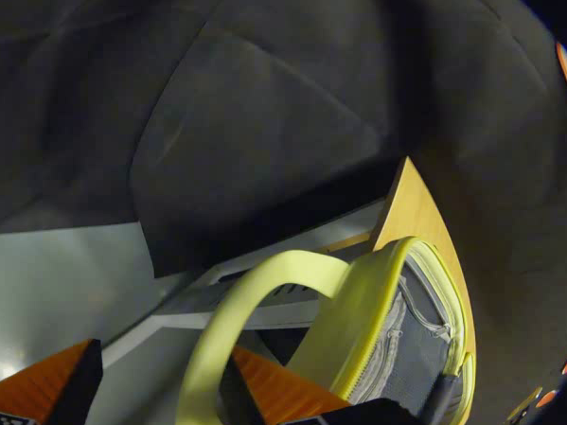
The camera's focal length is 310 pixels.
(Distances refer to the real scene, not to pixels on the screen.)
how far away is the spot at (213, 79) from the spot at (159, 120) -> ~5.2 inches
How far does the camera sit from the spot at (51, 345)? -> ~22.8 inches
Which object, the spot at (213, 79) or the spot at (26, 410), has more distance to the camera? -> the spot at (213, 79)
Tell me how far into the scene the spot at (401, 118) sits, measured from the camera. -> ~19.4 inches
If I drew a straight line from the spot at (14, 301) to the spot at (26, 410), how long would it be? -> ~31.6 inches
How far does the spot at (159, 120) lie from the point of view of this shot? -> ~19.3 inches
